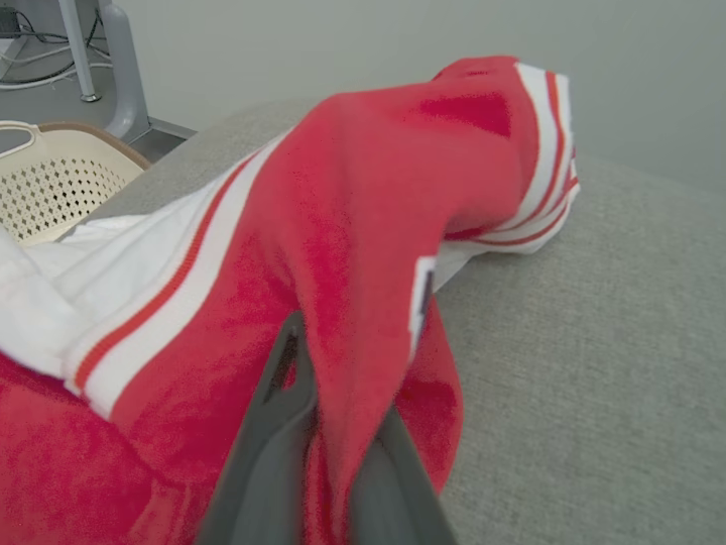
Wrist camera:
Operator: Need to know the nearer one: the spot at (x=542, y=36) or the basket.
Robot: The spot at (x=542, y=36)
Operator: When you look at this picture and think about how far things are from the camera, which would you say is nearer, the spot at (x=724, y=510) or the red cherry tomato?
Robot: No red cherry tomato in this image
Operator: Give the depth of the spot at (x=50, y=149) relative to the camera. Roughly is fine. Don't use digits.
Robot: Six hundred eighty-three millimetres
